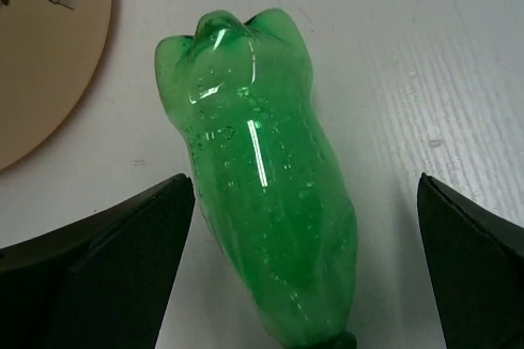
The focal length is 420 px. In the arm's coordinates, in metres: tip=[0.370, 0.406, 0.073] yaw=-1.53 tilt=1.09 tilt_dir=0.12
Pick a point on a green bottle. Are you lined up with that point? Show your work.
Green bottle: pixel (234, 81)
Spot straight below the gripper: (307, 187)
Gap right in the image ≈ -0.025 m
Gap up in the image ≈ 0.036 m
Image right, in the arm's axes = (cos(yaw), sin(yaw)) = (cos(-1.53), sin(-1.53)) = (0.041, -0.999)
Image up, in the arm's axes = (-sin(yaw), cos(yaw)) = (0.999, 0.041)
Move = gap right * image right + gap up * image up = -0.025 * (0.041, -0.999) + 0.036 * (0.999, 0.041) = (0.035, 0.026) m
Goal = tip + move = (0.370, 0.406) + (0.035, 0.026) = (0.405, 0.432) m
Length of the move = sqrt(0.035^2 + 0.026^2) = 0.044 m
Lined up (within 0.02 m)? 0.044 >= 0.02, so no
